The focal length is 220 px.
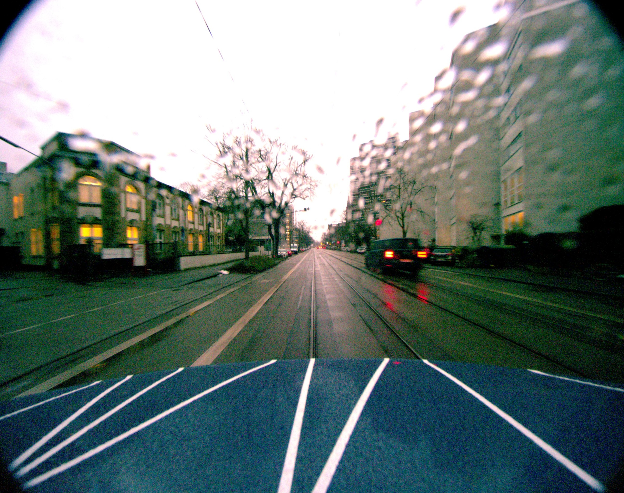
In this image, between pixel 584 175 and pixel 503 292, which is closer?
pixel 503 292

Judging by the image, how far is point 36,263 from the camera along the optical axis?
740 inches

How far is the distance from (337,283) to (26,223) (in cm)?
2965

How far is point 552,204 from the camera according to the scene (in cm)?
1713

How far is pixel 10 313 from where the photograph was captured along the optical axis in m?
5.92

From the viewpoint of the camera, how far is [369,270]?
13584mm

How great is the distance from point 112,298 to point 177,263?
6.91 meters

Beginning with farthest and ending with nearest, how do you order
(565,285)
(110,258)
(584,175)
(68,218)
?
(584,175), (68,218), (110,258), (565,285)

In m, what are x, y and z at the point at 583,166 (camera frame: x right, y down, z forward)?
(20.18, -6.14, 16.33)

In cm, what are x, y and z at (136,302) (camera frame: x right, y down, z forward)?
(-588, 176, 727)

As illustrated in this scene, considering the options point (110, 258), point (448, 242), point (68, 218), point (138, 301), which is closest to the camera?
point (138, 301)

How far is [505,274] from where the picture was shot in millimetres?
11599

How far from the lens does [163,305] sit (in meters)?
6.97

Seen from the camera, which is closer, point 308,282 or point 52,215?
point 308,282

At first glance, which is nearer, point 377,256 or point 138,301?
point 138,301

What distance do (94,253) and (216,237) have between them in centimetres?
2092

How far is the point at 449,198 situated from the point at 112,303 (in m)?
36.2

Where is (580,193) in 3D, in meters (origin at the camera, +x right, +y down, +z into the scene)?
(20.06, -4.15, 16.42)

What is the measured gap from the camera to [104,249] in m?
13.2

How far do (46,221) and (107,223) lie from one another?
5424mm

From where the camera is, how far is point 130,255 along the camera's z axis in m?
14.3

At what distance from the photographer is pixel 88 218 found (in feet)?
51.2

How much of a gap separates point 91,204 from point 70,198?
3.44ft
